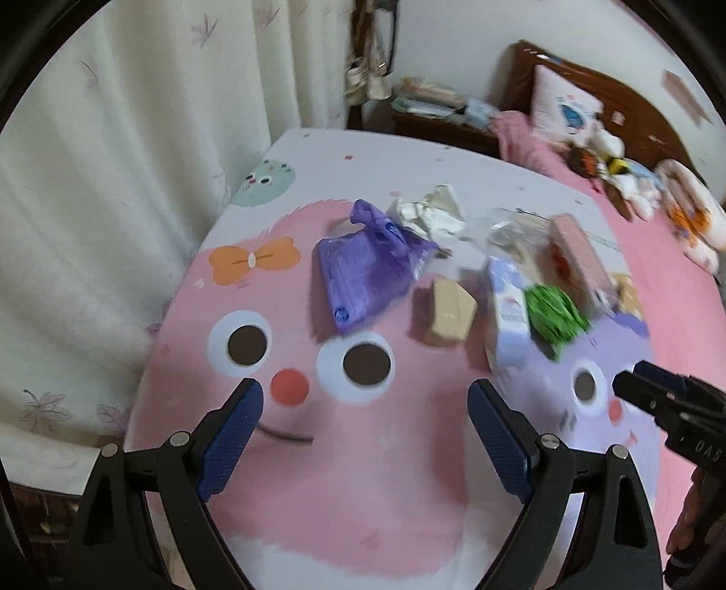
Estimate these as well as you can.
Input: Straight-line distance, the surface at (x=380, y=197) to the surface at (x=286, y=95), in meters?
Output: Roughly 0.319 m in a straight line.
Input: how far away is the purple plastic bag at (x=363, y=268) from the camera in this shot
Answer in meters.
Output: I'd estimate 0.241 m.
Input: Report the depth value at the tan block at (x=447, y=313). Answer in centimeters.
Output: Looks like 24.0 cm.
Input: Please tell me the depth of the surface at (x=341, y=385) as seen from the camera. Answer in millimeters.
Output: I'd estimate 231 mm.
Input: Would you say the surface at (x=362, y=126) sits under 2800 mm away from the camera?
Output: yes
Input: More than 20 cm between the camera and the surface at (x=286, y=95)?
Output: yes
